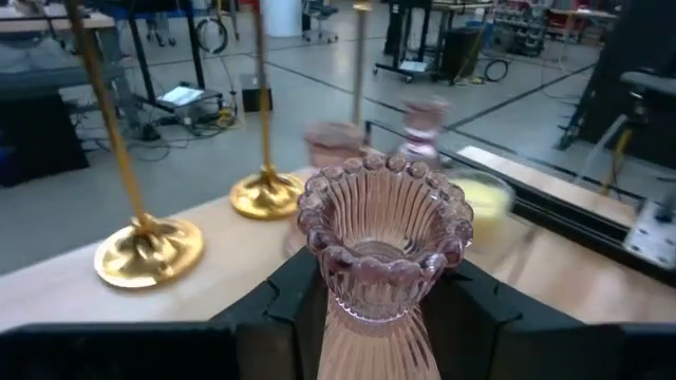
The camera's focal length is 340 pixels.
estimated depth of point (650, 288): 41.8 centimeters.
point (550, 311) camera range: 6.2 centimeters.
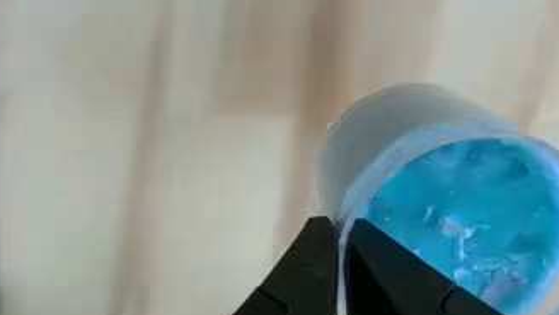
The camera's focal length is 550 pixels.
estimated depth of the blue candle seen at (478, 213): 12.3 centimeters.
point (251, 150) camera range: 19.1 centimeters.
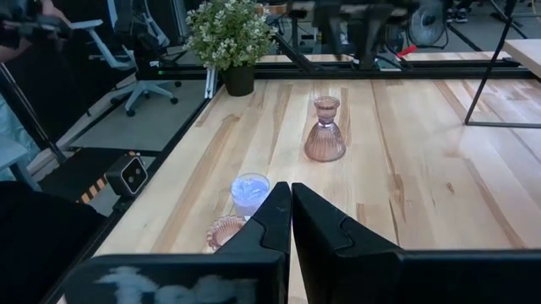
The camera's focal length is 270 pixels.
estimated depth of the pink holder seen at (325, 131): 43.5 centimeters.
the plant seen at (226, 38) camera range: 53.5 centimeters.
